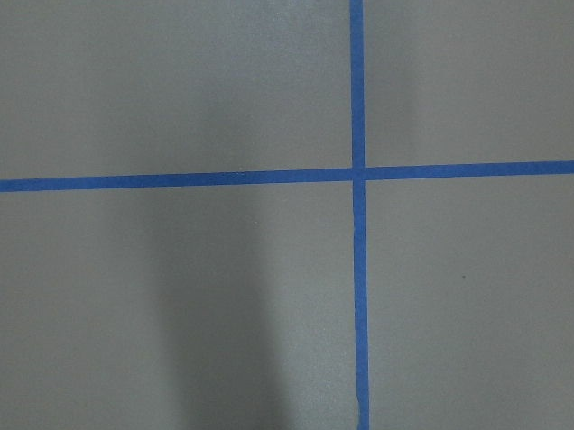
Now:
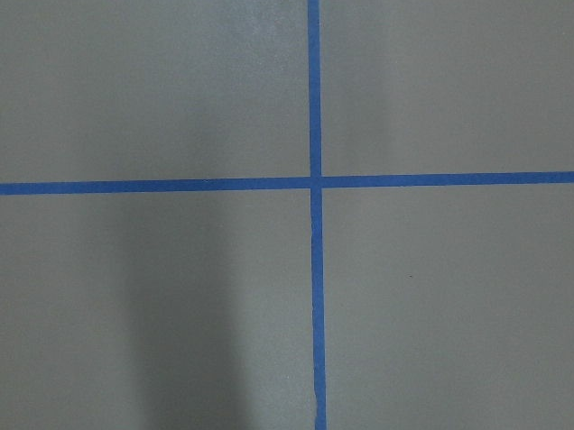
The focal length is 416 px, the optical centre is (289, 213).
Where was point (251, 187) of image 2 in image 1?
[288, 180]
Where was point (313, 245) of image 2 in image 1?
[355, 242]
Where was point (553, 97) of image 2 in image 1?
out of view
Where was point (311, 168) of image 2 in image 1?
[354, 159]
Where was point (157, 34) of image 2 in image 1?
[184, 13]
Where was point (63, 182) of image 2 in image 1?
[89, 177]
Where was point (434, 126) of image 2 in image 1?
[491, 109]
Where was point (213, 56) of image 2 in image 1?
[245, 36]
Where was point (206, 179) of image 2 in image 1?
[239, 172]
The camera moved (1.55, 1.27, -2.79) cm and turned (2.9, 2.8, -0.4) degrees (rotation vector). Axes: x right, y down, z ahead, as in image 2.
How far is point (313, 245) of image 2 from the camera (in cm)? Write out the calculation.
Match in image 1: (355, 242)
Lens distortion: small
Without the rotation = (355, 242) rotated by (-2.9, -2.8, 0.4) degrees = (334, 263)
Shift in x = 334 − 313 = 21 px
Pixels from centre = 334 − 289 = 45 px
Depth = (focal length × move right − pixels from centre × move ahead) / shift = (416 × 1.55 − 45 × (-2.79)) / 21 = (644.8 − (-125.55)) / 21 = 770.35 / 21 = 36.7 cm
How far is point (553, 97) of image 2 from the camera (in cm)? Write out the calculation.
Match in image 1: out of view, so can't triangulate
Depth by eye ≈ 36.6 cm
